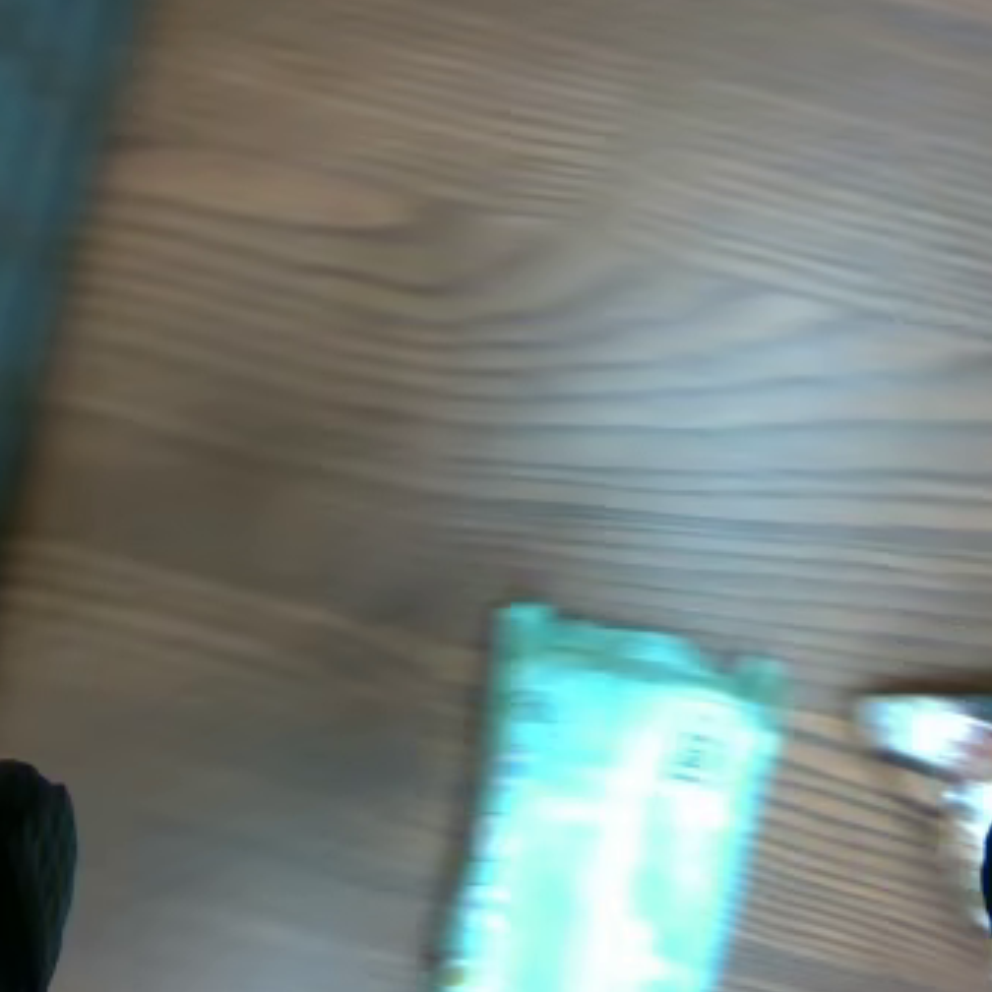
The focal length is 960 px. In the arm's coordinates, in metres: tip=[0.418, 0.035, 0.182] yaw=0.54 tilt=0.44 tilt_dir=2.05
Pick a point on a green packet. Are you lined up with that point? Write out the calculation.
Green packet: at (633, 745)
Going straight down, the gripper lands at: (490, 583)
Offset right in the picture ~ 0.039 m
Offset up in the picture ~ -0.041 m
Picture right, in the arm's axes = (cos(yaw), sin(yaw)) = (cos(0.54), sin(0.54)) = (0.858, 0.514)
Picture up, in the arm's axes = (-sin(yaw), cos(yaw)) = (-0.514, 0.858)
Move = offset right * picture right + offset up * picture up = 0.039 * (0.858, 0.514) + (-0.041) * (-0.514, 0.858) = (0.055, -0.015) m
New position = tip + move = (0.418, 0.035) + (0.055, -0.015) = (0.473, 0.020) m
Distance to move = sqrt(0.055**2 + (-0.015)**2) = 0.057 m
Lined up (within 0.02 m)? 0.057 >= 0.02, so no
